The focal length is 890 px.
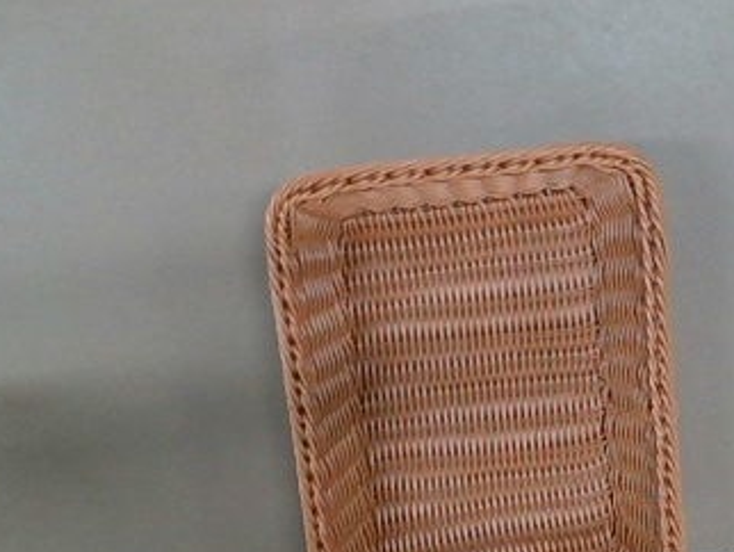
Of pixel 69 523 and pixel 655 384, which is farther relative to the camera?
pixel 69 523

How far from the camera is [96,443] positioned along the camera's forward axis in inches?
25.52

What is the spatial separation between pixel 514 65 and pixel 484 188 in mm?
83

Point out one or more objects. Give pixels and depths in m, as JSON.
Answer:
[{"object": "basket", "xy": [302, 386], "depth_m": 0.565}]

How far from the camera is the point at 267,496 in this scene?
2.098ft

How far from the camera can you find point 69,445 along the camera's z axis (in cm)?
65.1

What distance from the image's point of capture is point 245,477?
0.639m

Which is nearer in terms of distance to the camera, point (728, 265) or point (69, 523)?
point (728, 265)

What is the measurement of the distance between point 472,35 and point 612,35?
90mm

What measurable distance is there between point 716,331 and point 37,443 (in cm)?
47.8

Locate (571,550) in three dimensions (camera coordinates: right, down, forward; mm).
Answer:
(146, 196, 618)

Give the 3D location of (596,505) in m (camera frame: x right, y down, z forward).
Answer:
(0.162, 0.161, 0.609)

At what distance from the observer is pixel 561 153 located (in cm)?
51.7

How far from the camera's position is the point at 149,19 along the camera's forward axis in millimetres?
589

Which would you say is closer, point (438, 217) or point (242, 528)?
point (438, 217)

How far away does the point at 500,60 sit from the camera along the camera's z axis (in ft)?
1.848

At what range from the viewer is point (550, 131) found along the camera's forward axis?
22.36 inches

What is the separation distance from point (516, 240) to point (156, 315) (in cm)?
25.0
